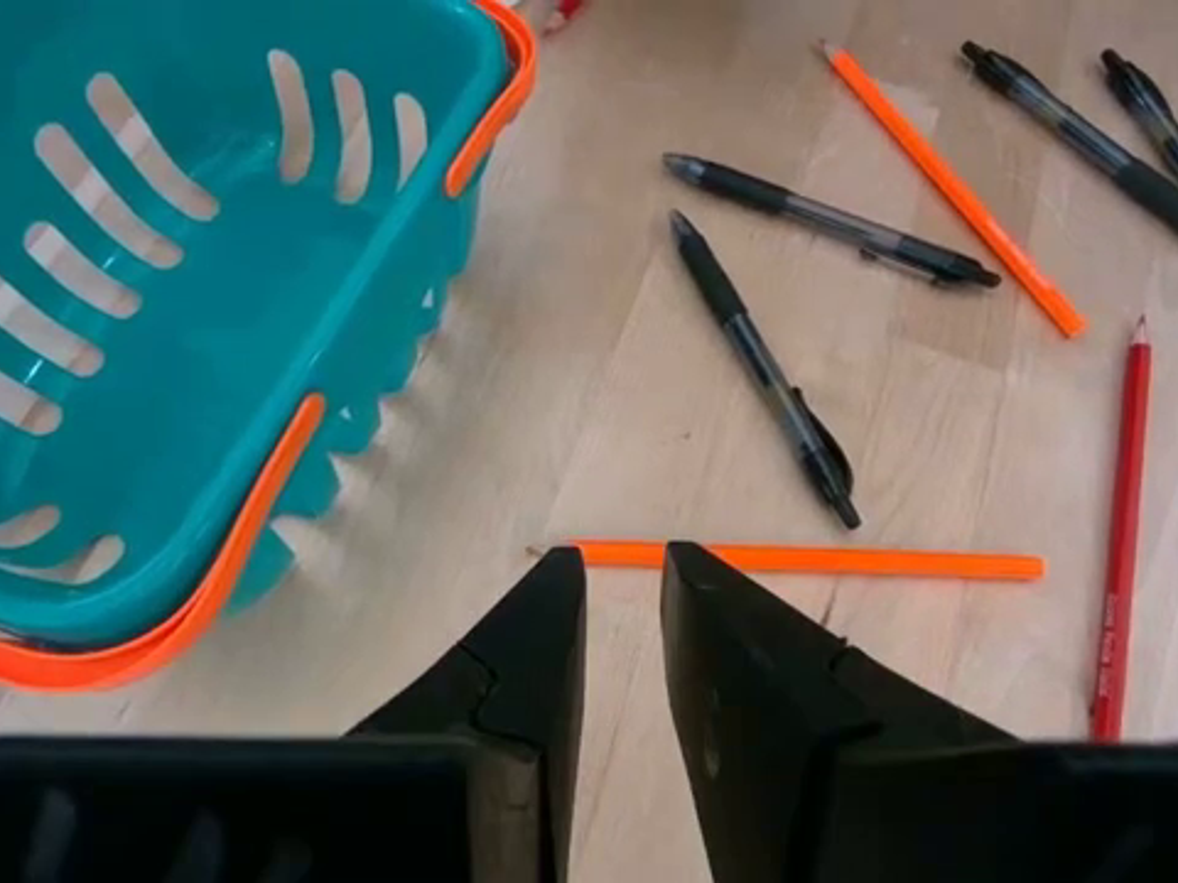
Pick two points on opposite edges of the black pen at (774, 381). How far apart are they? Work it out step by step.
True size ≈ 14.0 cm
Opposite edges: (673, 212), (860, 523)
Apparent size = √((860 − 673)² + (523 − 212)²) = 363 px
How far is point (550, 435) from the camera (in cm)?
28.8
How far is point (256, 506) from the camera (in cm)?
17.7
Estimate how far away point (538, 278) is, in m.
0.31
